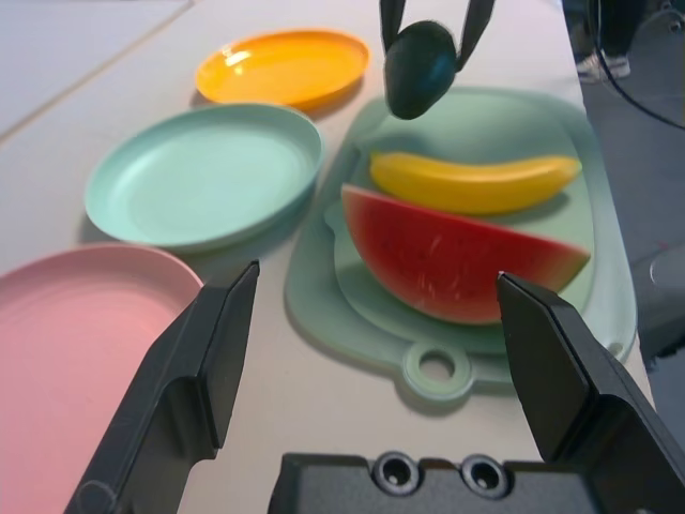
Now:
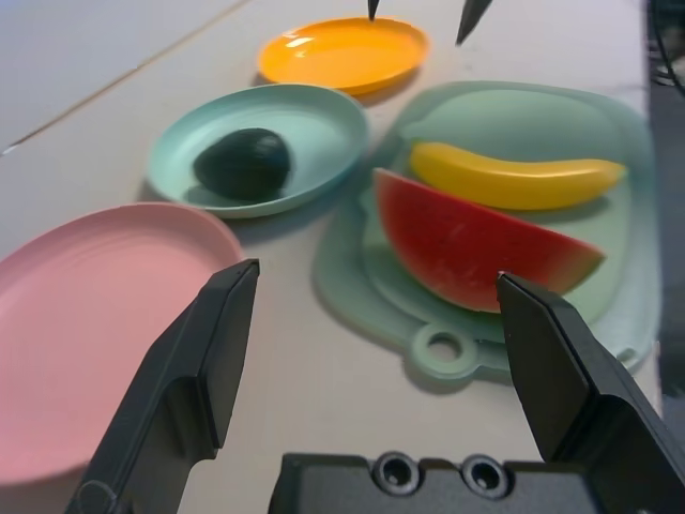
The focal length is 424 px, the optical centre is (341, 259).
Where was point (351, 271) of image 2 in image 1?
[327, 295]
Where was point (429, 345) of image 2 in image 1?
[421, 365]
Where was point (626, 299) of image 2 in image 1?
[604, 293]
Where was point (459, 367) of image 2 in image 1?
[455, 385]
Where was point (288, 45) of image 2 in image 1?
[227, 62]
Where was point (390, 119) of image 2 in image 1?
[342, 132]
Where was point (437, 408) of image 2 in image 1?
[439, 433]
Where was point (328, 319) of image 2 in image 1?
[309, 351]
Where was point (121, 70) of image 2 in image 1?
[43, 100]
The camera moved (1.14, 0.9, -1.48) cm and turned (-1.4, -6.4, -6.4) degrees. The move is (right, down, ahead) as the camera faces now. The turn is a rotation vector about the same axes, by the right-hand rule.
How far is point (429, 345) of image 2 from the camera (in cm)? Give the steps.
Same point in image 1: (421, 365)
Lens distortion: small
Corrected for the turn = (421, 365) rotated by (1.4, 6.4, 6.4) degrees = (458, 368)
Parallax in x = 458 - 429 = 29 px
Pixels from centre = 458 - 341 = 117 px
Depth = (focal length * move right - pixels from centre * move ahead) / parallax = (424 * 1.14 - 117 * (-1.48)) / 29 = (483.36 - (-173.16)) / 29 = 656.52 / 29 = 22.6 cm
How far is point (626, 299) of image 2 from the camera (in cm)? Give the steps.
Same point in image 1: (604, 293)
Lens distortion: small
Corrected for the turn = (604, 293) rotated by (1.4, 6.4, 6.4) degrees = (668, 319)
Parallax in x = 668 - 626 = 42 px
Pixels from centre = 668 - 341 = 327 px
Depth = (focal length * move right - pixels from centre * move ahead) / parallax = (424 * 1.14 - 327 * (-1.48)) / 42 = (483.36 - (-483.96)) / 42 = 967.32 / 42 = 23.0 cm
